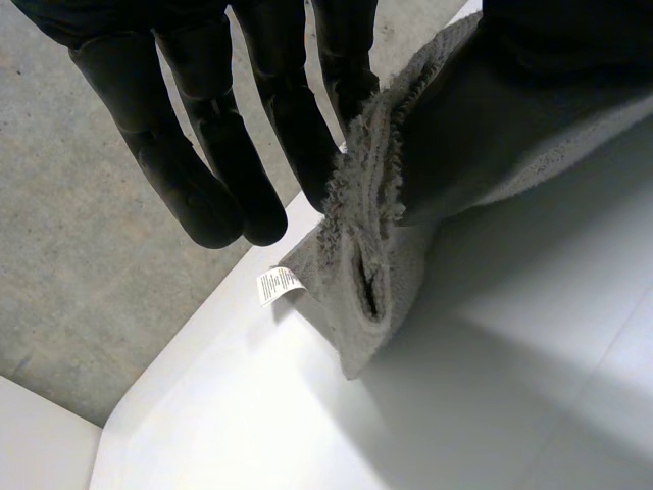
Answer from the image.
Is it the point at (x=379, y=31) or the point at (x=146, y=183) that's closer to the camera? point at (x=146, y=183)
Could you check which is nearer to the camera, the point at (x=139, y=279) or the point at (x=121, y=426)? point at (x=121, y=426)
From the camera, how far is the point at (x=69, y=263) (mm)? 552
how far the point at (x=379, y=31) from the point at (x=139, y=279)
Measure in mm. 564
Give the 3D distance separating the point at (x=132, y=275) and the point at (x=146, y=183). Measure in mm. 136
